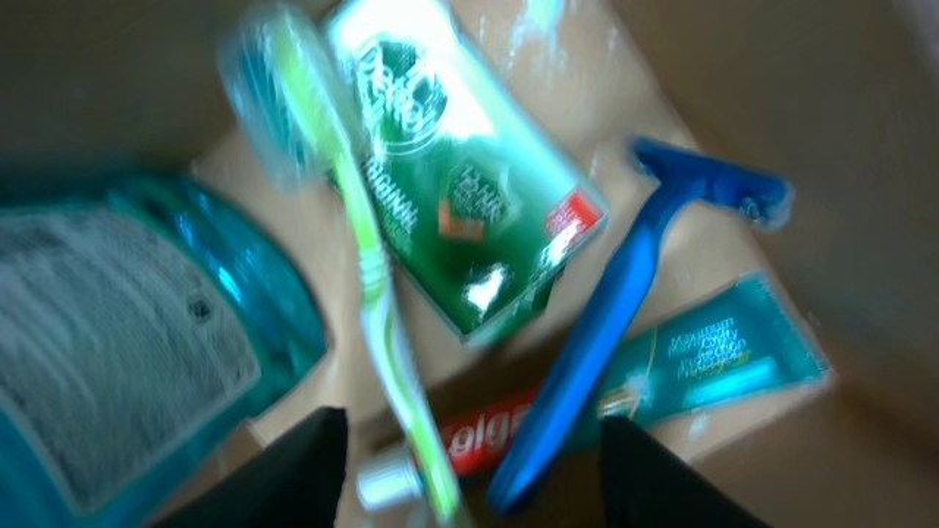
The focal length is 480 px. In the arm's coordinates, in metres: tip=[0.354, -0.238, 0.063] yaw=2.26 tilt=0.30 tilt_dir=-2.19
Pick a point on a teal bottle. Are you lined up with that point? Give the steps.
Teal bottle: at (165, 336)
Spot straight below the gripper: (479, 358)
Error right in the image ≈ -0.065 m
Error up in the image ≈ 0.017 m
Image right, in the arm's axes = (cos(yaw), sin(yaw)) = (cos(2.26), sin(2.26)) = (-0.636, 0.772)
Image up, in the arm's axes = (-sin(yaw), cos(yaw)) = (-0.772, -0.636)
Move = error right × image right + error up × image up = -0.065 × (-0.636, 0.772) + 0.017 × (-0.772, -0.636) = (0.028, -0.061) m
Goal = tip + move = (0.354, -0.238) + (0.028, -0.061) = (0.382, -0.299) m
Length of the move = √(0.028² + (-0.061)²) = 0.067 m
Lined up (within 0.02 m)? 0.067 ≥ 0.02, so no
